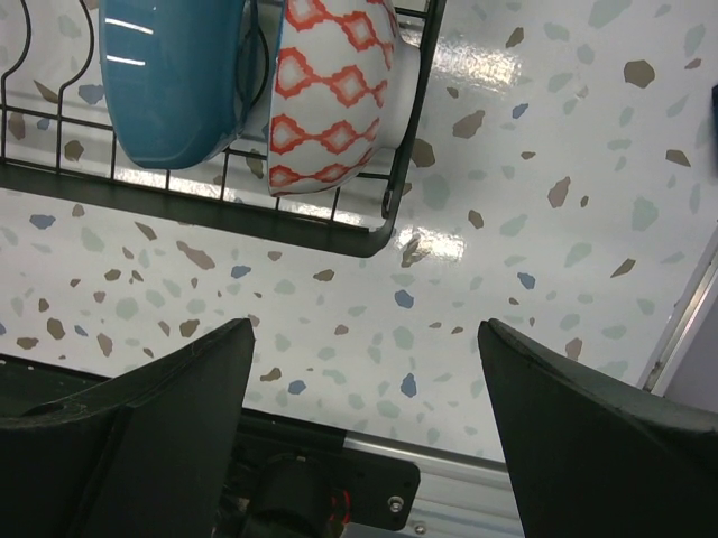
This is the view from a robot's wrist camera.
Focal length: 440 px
I want to know how far the point at column 430, row 344 is from the camera.
331 millimeters

Camera-to-point at column 489, row 198 range?
291 millimeters

Roughly how far is the point at column 36, row 149 from the point at column 39, row 203 in the actual scene?
38 millimeters

